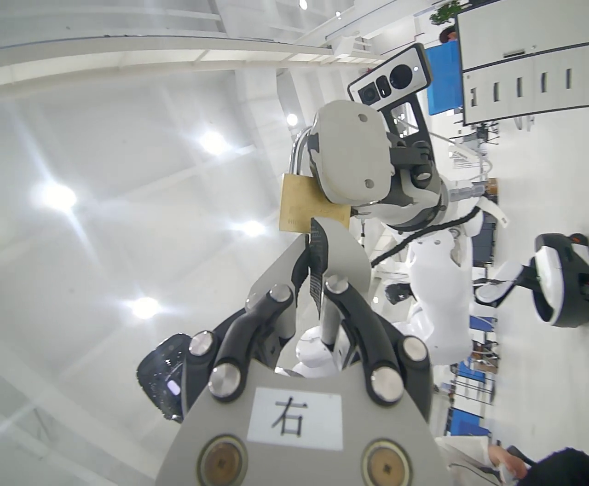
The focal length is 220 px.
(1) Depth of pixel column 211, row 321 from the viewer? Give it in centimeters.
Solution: 300.4 centimeters
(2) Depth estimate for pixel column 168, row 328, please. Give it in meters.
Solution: 2.574 meters
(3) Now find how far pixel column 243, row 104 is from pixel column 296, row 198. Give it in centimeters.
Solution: 398.1 centimeters
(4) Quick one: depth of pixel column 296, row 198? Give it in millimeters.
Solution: 127 millimeters
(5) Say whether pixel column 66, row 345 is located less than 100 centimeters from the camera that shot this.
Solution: Nope
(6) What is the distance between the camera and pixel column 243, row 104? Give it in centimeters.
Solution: 345.5 centimeters
